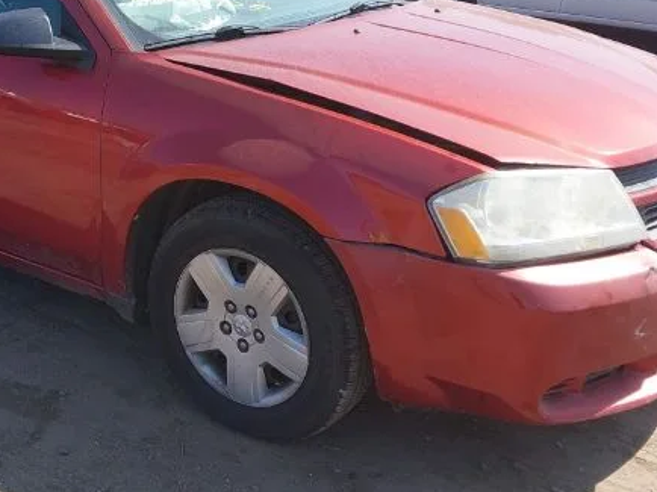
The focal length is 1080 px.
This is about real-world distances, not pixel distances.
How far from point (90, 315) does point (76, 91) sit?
110cm

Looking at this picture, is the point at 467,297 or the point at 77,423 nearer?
the point at 467,297

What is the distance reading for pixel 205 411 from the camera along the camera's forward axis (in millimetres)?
3559

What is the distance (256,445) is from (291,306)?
48 cm

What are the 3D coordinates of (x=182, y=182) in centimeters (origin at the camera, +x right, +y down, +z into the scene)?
(-46, -20, 341)

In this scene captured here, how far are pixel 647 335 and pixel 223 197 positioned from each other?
127 centimetres

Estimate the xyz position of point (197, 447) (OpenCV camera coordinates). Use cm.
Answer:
(-41, 63, 344)

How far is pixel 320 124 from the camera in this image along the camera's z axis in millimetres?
3123

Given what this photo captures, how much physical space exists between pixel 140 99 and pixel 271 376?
0.97 m

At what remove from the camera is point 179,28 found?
369cm

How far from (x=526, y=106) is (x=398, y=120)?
1.49 feet

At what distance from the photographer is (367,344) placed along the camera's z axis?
3.19 meters

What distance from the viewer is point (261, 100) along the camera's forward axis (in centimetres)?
323

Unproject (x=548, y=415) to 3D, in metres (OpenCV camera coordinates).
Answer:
(0.59, 0.46, 3.08)

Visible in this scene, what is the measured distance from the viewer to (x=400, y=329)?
306 centimetres

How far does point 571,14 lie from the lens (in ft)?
31.7

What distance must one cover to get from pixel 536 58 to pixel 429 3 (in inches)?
37.0

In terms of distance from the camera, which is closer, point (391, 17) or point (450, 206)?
point (450, 206)

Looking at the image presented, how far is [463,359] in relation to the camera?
3029 mm

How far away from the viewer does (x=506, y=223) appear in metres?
2.99

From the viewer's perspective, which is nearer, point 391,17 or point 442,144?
point 442,144
